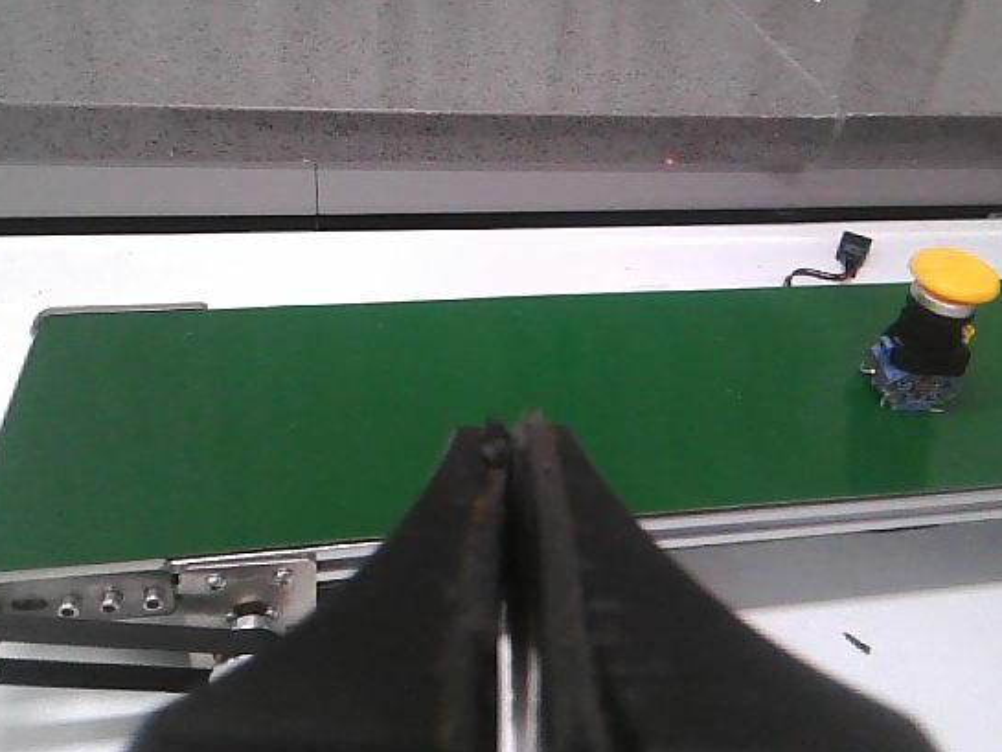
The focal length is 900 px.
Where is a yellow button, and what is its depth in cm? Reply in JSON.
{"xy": [951, 273], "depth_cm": 41.1}
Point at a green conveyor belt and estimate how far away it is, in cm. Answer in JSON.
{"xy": [166, 432], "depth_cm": 38.1}
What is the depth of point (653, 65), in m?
0.694
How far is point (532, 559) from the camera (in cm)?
8.9
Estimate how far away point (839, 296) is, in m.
0.504
